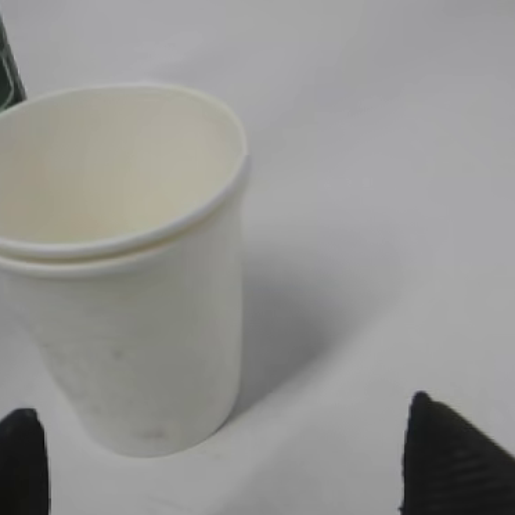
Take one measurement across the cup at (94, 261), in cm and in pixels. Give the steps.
True size ~ 9.9 cm
Endpoints: (94, 87), (94, 438)
Size in pixels = 438 - 87 = 351 px
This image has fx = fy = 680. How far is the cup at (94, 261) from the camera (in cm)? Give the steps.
Depth = focal length * true size / size in pixels = 680 * 9.9 / 351 = 19.2 cm
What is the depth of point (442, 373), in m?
0.215
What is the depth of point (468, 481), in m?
0.093
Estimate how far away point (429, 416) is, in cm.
11.2
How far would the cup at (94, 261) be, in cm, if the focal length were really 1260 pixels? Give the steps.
Depth = focal length * true size / size in pixels = 1260 * 9.9 / 351 = 35.5 cm
